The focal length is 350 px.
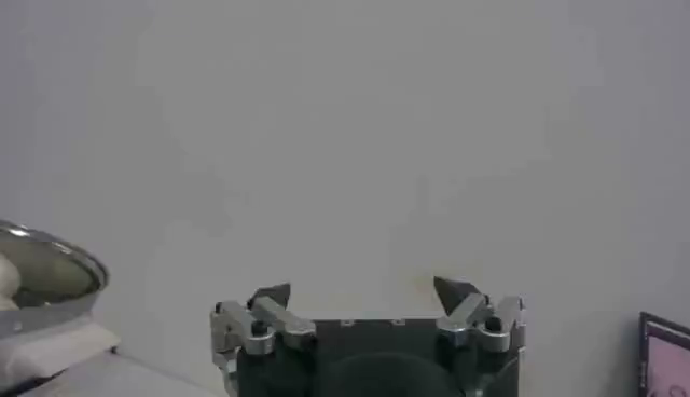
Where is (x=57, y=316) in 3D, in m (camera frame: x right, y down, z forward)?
(-0.245, 0.095, 0.293)

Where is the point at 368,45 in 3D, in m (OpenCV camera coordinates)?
(0.037, -0.281, 0.625)

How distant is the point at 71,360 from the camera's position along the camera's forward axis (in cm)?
27.3

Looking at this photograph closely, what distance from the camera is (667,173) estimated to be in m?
0.610

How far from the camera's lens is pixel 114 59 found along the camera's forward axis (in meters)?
0.681

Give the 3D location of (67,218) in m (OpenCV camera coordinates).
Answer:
(-0.529, 0.028, 0.655)

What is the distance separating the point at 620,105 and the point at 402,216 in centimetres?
42.5

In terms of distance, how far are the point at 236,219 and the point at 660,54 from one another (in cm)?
79.5

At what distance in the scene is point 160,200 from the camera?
659 mm

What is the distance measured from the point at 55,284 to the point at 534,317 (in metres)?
0.740

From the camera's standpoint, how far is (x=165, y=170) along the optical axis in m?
0.664

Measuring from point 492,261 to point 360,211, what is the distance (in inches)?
10.15

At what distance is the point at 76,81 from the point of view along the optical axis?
26.70 inches

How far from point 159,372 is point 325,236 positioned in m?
0.384

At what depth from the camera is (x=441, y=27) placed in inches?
24.07

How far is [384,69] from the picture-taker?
24.76 inches

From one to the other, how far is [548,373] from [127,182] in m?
0.867

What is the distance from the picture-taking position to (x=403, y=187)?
0.640 meters
